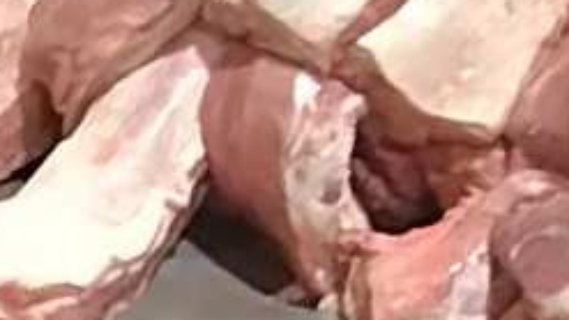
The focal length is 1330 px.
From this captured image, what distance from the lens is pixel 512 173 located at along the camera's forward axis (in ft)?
3.362

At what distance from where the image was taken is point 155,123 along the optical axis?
3.504 feet

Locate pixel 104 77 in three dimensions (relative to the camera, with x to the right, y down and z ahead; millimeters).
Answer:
(-150, -69, 1100)

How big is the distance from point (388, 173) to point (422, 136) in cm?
5.6

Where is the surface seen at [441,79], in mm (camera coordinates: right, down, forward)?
(125, -64, 1060)

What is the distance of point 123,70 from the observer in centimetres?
108.9

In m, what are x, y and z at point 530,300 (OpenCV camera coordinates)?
(0.166, 0.095, 0.907)

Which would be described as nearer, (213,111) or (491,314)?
(491,314)

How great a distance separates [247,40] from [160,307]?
226 mm

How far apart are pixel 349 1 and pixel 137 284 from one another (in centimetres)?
26.9

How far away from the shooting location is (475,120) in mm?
1052

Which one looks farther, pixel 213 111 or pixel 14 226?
pixel 213 111

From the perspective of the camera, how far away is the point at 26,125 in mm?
1160

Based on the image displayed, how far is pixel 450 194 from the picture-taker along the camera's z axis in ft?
3.616

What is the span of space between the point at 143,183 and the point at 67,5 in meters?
0.198

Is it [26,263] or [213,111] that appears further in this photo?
[213,111]

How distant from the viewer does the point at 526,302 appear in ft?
2.991

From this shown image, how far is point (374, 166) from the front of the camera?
3.650 ft

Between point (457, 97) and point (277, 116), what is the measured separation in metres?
0.153

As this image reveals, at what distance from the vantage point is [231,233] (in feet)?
3.631

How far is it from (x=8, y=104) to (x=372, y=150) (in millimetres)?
323
